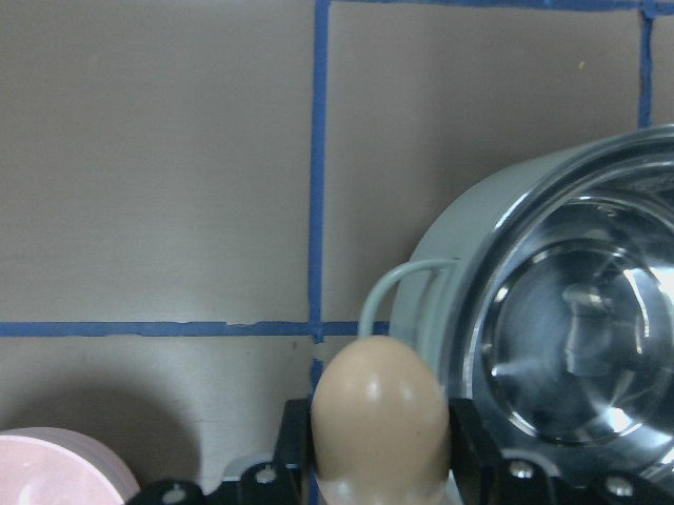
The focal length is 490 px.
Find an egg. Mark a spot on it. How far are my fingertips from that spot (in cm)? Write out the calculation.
Where the fingertips would meet: pixel (377, 429), depth ≈ 16.0 cm
Egg: pixel (380, 410), depth ≈ 13.7 cm
Forward = object depth − fingertip depth = 13.7 − 16.0 = -2.3 cm
Right of the fingertips ≈ -0.1 cm
Down from the fingertips ≈ -1.4 cm
Distance = √(forward² + right² + down²) = √((-2.3)² + (-0.1)² + (-1.4)²) = 2.7 cm
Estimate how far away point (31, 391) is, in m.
0.335
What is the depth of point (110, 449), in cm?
31.1
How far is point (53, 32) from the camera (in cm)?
33.3
